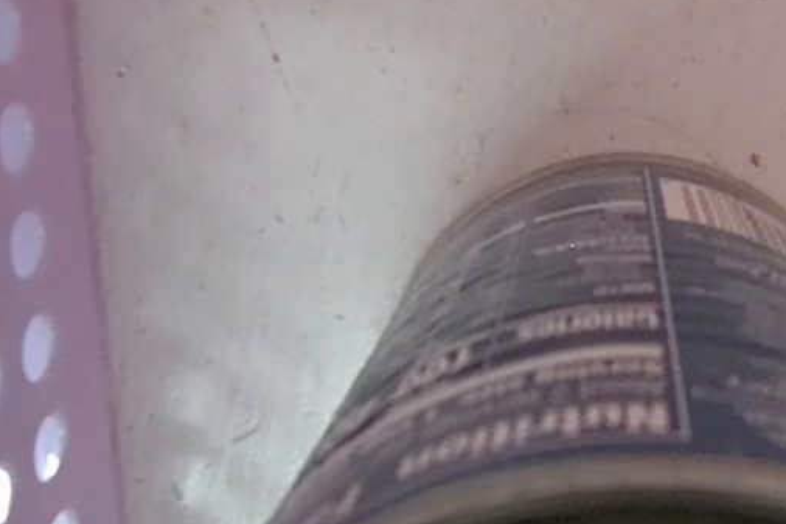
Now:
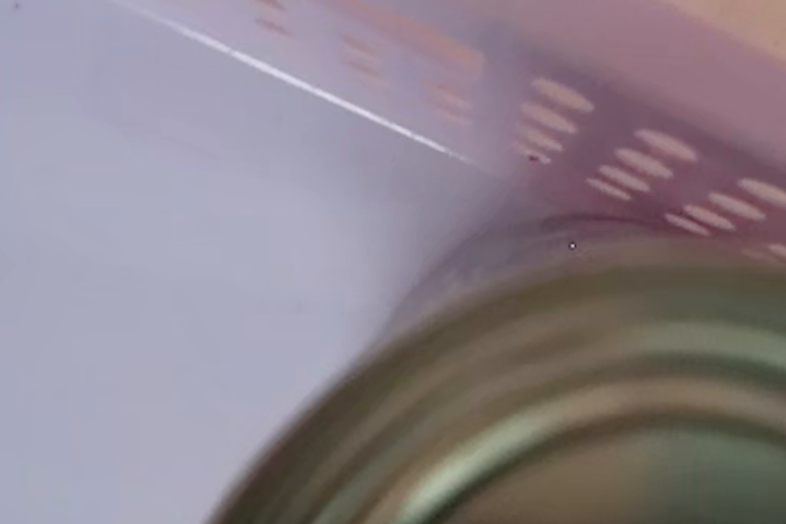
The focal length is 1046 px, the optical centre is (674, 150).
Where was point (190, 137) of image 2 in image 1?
out of view
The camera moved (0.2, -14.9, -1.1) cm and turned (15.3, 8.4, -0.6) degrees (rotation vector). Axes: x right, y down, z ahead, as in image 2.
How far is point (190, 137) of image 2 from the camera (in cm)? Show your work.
Match in image 1: out of view, so can't triangulate
Depth by eye ≈ 18.5 cm
